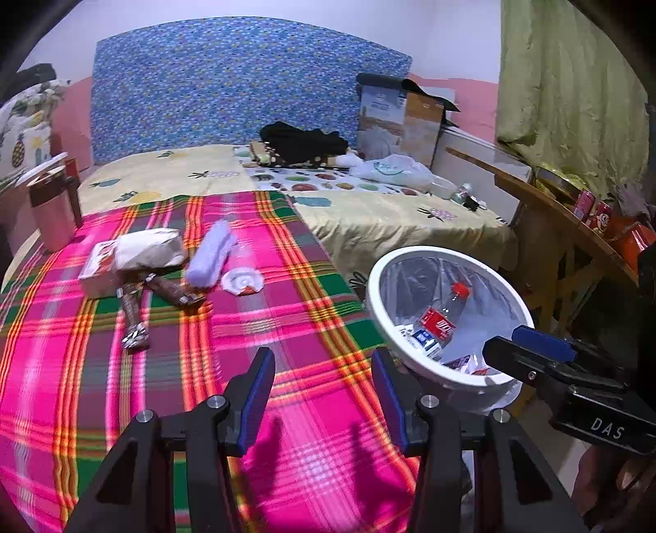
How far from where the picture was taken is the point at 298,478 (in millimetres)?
130

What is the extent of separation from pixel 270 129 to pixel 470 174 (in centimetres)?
105.3

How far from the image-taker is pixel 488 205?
1.042m

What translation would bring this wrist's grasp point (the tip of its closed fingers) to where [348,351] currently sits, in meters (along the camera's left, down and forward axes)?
(-0.021, 0.023, 0.093)

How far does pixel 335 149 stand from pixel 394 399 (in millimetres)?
1213

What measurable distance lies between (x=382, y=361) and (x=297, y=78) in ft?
5.002

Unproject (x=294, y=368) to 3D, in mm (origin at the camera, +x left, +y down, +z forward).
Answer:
(25, 67, 200)

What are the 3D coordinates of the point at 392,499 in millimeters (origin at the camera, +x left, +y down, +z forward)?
(-46, 145, 123)

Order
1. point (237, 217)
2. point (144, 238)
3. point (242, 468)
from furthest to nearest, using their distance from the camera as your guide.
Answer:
1. point (237, 217)
2. point (144, 238)
3. point (242, 468)

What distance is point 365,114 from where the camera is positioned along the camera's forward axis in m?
1.218

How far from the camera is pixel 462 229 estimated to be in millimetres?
779

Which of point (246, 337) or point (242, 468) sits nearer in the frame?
point (242, 468)

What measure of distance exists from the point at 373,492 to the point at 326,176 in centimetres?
102.2

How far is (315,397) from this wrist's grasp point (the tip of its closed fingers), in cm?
7.3

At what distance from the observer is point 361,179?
1.015 meters

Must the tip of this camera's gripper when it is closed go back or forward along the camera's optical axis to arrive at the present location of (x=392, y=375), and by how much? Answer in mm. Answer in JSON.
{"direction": "back", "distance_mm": 37}

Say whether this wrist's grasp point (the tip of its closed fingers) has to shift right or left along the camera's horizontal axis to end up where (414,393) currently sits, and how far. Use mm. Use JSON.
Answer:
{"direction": "right", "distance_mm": 32}

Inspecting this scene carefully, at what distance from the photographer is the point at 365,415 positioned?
0.176 m

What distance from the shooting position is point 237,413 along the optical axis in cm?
7.2

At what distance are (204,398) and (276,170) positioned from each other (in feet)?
3.137

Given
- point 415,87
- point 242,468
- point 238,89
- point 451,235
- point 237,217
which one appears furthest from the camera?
point 238,89

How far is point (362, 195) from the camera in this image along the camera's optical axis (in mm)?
832

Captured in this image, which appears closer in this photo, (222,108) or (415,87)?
(415,87)

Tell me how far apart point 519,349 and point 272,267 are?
0.873ft

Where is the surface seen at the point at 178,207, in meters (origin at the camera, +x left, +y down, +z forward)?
(0.262, -0.143, 0.380)

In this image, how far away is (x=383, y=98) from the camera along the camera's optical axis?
1030mm

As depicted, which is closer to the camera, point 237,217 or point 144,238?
point 144,238
